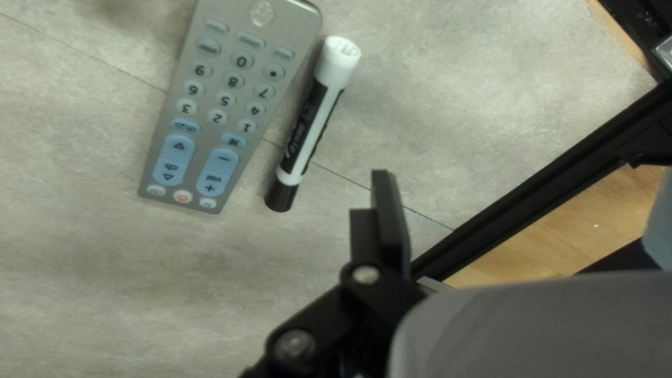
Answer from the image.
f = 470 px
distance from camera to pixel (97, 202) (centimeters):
30.4
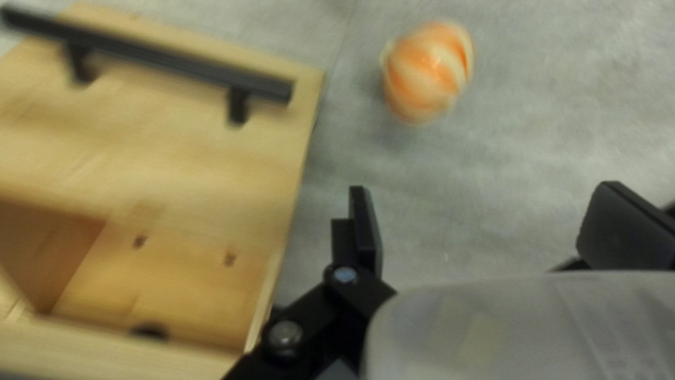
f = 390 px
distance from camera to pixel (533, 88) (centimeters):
24.6
